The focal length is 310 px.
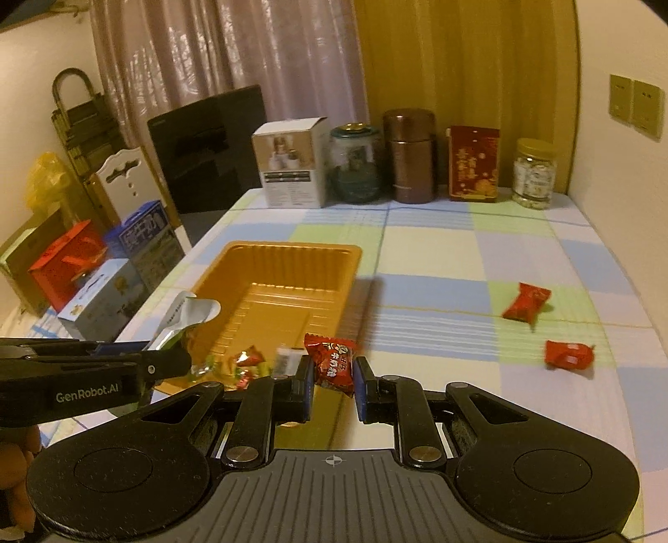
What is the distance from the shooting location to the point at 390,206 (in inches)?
25.53

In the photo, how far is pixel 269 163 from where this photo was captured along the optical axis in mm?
633

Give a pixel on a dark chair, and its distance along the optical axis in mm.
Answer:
[208,146], 834 mm

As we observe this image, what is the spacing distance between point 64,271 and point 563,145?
5.331ft

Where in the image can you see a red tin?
[474, 165]

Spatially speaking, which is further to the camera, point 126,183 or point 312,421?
point 126,183

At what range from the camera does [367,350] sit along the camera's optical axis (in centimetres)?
37.2

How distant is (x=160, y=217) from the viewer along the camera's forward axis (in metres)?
0.934

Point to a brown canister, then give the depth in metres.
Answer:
(409, 156), 0.586 metres

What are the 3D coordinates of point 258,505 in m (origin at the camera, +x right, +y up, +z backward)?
(-0.013, -0.037, -0.043)

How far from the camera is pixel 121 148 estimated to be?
175.3 cm

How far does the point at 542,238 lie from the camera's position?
0.491 metres

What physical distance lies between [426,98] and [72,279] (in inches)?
50.96

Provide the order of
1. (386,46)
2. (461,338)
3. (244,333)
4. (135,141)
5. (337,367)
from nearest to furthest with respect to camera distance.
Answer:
1. (337,367)
2. (461,338)
3. (244,333)
4. (386,46)
5. (135,141)

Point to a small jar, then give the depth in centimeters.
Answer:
(534, 173), 52.3 centimeters

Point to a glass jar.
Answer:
(355, 165)

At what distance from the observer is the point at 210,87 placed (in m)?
1.360

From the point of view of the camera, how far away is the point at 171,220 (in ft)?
3.359

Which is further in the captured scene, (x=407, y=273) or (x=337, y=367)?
(x=407, y=273)

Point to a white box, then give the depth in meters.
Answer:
[289,163], 0.622 meters

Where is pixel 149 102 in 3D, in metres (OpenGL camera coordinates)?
(-1.178, 1.194, -1.489)

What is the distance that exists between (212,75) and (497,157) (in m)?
1.538

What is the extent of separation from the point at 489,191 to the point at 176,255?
1.007 meters
